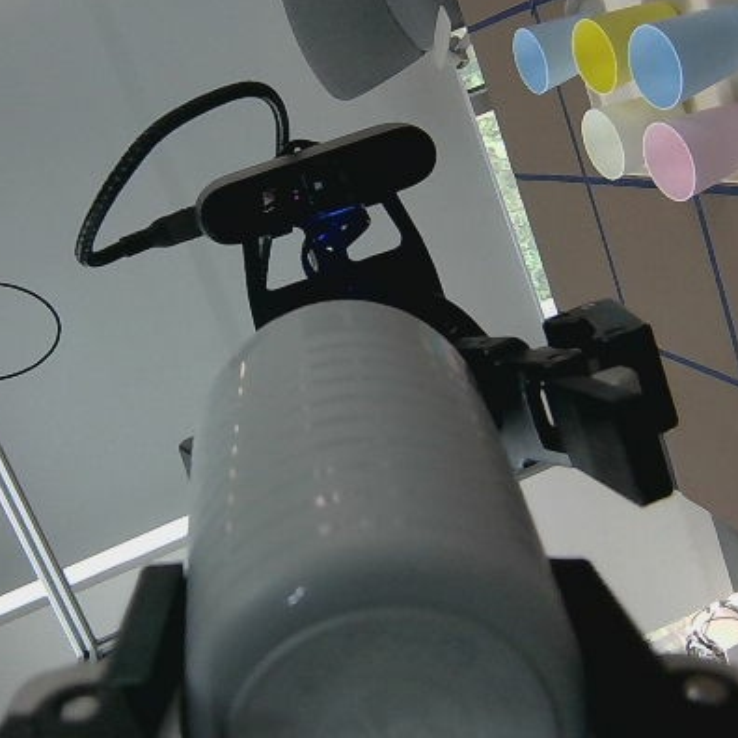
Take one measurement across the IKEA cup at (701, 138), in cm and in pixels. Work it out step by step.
Physical size: about 6.4 cm
Opposite edges: (690, 114), (722, 179)
Apparent size = sqrt((722 - 690)^2 + (179 - 114)^2) = 72 px
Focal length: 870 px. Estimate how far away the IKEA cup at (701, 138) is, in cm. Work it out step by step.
Depth = focal length * physical size / apparent size = 870 * 6.4 / 72 = 77.3 cm
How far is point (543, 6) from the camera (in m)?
1.073
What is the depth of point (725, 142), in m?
0.760
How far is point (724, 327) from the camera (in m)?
0.967
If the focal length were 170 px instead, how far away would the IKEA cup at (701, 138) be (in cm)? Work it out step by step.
Depth = focal length * physical size / apparent size = 170 * 6.4 / 72 = 15.1 cm
